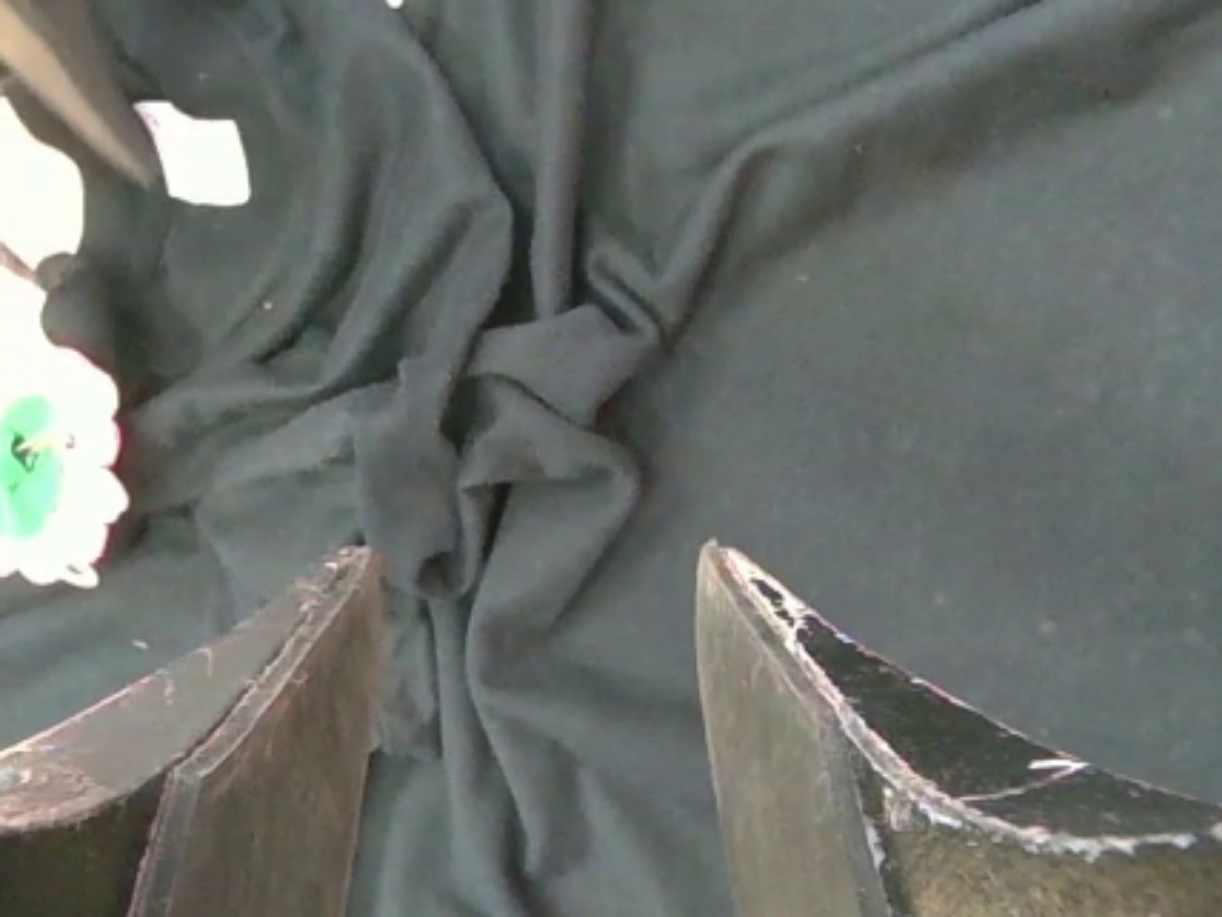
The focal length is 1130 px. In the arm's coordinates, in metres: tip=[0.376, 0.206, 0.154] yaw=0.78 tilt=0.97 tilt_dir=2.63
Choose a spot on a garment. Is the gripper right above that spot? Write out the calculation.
Garment: at (980, 164)
Spot straight below the gripper: (750, 527)
Error right in the image ~ 0.055 m
Error up in the image ~ 0.082 m
Image right, in the arm's axes = (cos(yaw), sin(yaw)) = (cos(0.78), sin(0.78)) = (0.711, 0.703)
Image up, in the arm's axes = (-sin(yaw), cos(yaw)) = (-0.703, 0.711)
Move = error right * image right + error up * image up = 0.055 * (0.711, 0.703) + 0.082 * (-0.703, 0.711) = (-0.019, 0.097) m
Target = tip + move = (0.376, 0.206) + (-0.019, 0.097) = (0.357, 0.303) m
Distance to move = sqrt((-0.019)**2 + 0.097**2) = 0.099 m
Lined up (within 0.02 m)? 0.099 >= 0.02, so no
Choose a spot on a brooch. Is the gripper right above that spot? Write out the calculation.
Brooch: at (44, 484)
Spot straight below the gripper: (750, 527)
Error right in the image ~ -0.178 m
Error up in the image ~ 0.010 m
Image right, in the arm's axes = (cos(yaw), sin(yaw)) = (cos(0.78), sin(0.78)) = (0.711, 0.703)
Image up, in the arm's axes = (-sin(yaw), cos(yaw)) = (-0.703, 0.711)
Move = error right * image right + error up * image up = -0.178 * (0.711, 0.703) + 0.010 * (-0.703, 0.711) = (-0.134, -0.118) m
Target = tip + move = (0.376, 0.206) + (-0.134, -0.118) = (0.242, 0.088) m
Distance to move = sqrt((-0.134)**2 + (-0.118)**2) = 0.179 m
Lined up (within 0.02 m)? 0.179 >= 0.02, so no
